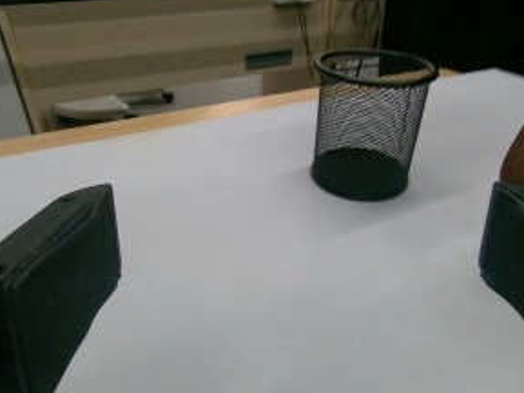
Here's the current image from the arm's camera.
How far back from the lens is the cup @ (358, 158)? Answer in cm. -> 29.7 centimetres.
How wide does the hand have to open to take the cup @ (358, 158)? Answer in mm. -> 73 millimetres.
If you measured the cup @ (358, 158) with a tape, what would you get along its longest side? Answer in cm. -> 12.5 centimetres.
